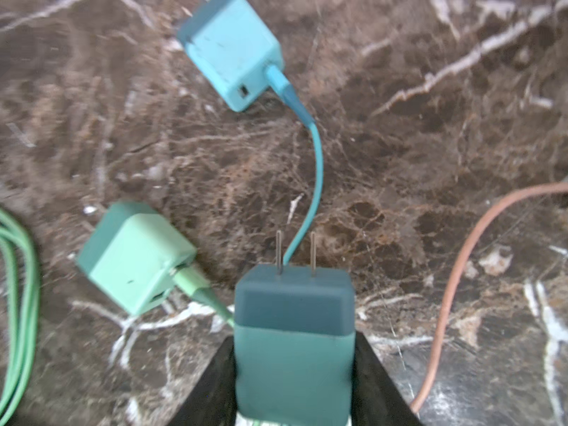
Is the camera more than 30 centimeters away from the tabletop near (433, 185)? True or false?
false

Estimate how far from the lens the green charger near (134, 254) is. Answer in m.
~0.126 meters

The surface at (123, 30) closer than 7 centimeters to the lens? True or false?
false

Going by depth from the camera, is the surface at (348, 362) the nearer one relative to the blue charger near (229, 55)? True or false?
true

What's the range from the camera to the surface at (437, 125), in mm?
~129 millimeters

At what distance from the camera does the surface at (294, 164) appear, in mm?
~142 millimeters

